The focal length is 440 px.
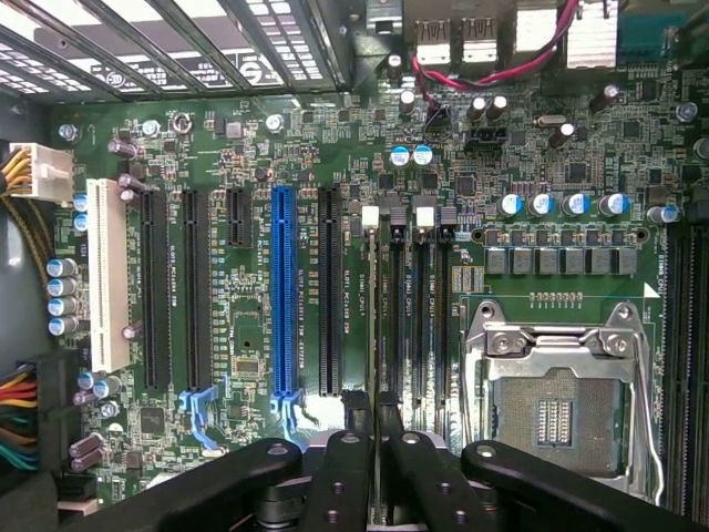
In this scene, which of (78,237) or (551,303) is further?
(78,237)

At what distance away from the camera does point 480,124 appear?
186mm

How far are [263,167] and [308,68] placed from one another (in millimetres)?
48

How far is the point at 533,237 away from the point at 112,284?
187mm

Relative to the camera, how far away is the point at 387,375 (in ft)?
0.636

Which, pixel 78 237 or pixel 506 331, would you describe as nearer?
pixel 506 331

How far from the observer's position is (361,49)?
0.182 meters

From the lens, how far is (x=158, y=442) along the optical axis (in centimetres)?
20.9

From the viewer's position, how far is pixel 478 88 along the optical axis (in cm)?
18.5

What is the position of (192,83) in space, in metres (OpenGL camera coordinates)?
(-0.069, 0.080, -0.185)

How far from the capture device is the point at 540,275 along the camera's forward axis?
0.186m

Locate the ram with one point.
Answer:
(372,321)

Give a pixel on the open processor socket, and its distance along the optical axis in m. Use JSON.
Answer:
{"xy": [554, 416], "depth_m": 0.185}

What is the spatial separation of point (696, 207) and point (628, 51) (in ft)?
0.223

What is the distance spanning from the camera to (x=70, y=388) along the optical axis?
0.202 metres

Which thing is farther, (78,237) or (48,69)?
(78,237)

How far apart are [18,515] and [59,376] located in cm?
5.5

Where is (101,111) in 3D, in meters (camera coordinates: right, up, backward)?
(-0.119, 0.075, -0.204)

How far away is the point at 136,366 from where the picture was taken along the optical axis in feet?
0.682
